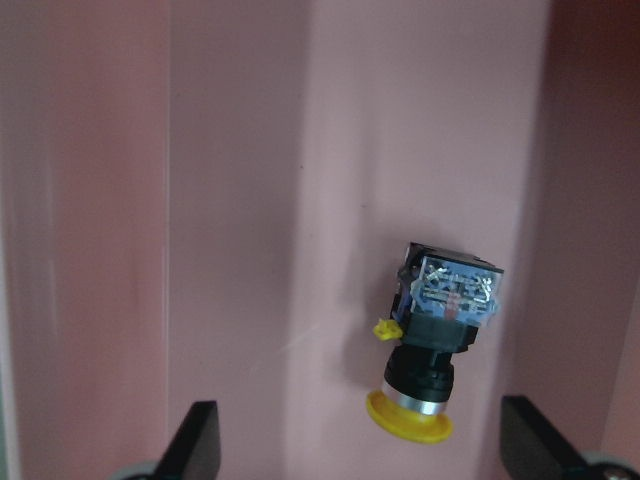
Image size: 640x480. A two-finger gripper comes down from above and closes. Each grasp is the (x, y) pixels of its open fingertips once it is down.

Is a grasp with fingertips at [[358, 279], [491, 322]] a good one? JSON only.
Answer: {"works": true}

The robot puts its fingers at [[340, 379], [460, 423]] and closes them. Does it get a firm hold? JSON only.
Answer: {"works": true}

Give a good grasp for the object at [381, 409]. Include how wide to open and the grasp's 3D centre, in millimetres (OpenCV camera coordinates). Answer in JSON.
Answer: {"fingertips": [[344, 316], [479, 342]], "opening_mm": 61, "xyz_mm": [40, 38, 203]}

